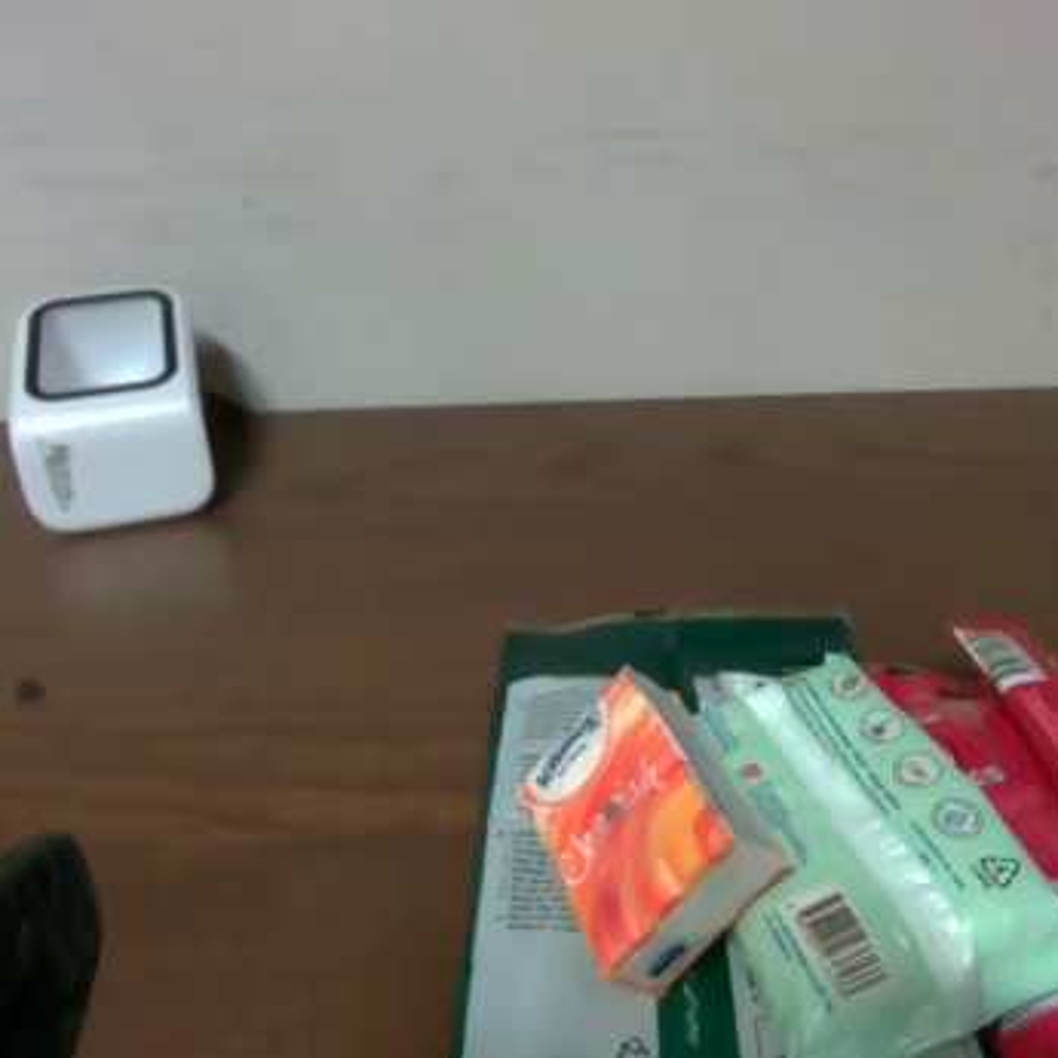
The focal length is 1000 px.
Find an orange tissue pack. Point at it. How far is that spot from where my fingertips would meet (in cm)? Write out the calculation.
Where the fingertips would meet: at (574, 913), depth ≈ 9.5 cm
Orange tissue pack: at (648, 826), depth ≈ 25.3 cm
Forward = object depth - fingertip depth = 25.3 - 9.5 = 15.8 cm
Right of the fingertips ≈ 1.9 cm
Down from the fingertips ≈ 3.6 cm
Straight-line distance = sqrt(forward^2 + right^2 + down^2) = sqrt(15.8^2 + 1.9^2 + 3.6^2) = 16.3 cm
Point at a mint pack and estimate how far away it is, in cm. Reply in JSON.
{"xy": [878, 844], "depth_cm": 26.0}
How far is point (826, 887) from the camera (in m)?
0.25
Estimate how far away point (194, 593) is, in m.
0.44
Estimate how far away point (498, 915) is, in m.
0.28
